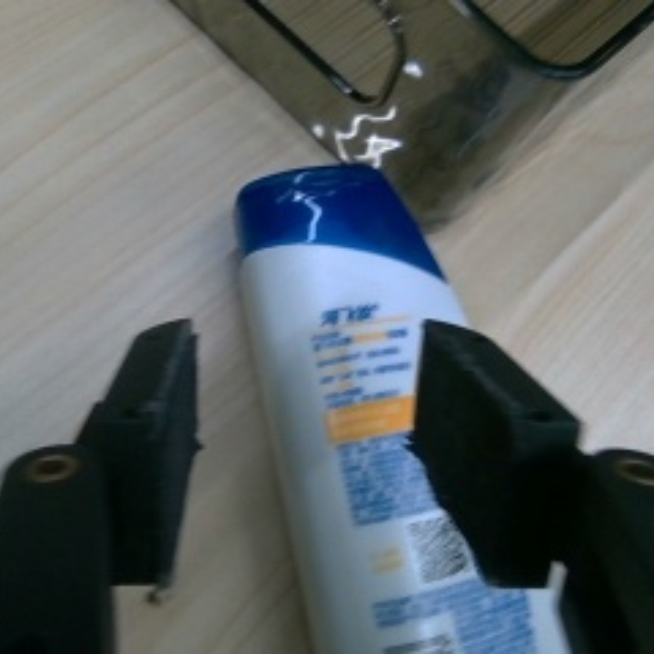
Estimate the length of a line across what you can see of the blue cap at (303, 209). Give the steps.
Real size ≈ 4.8 cm
Edges: (239, 202), (415, 222)
Size in the image = √((415 − 239)² + (222 − 202)²) = 177 px
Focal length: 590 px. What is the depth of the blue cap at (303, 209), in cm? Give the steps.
Depth = focal length × real size ÷ size in the image = 590 × 4.8 ÷ 177 = 16.0 cm
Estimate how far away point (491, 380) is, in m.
0.079
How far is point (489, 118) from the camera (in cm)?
13.3
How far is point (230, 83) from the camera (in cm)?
20.0
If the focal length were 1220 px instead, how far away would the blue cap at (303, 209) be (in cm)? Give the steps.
Depth = focal length × real size ÷ size in the image = 1220 × 4.8 ÷ 177 = 33.1 cm
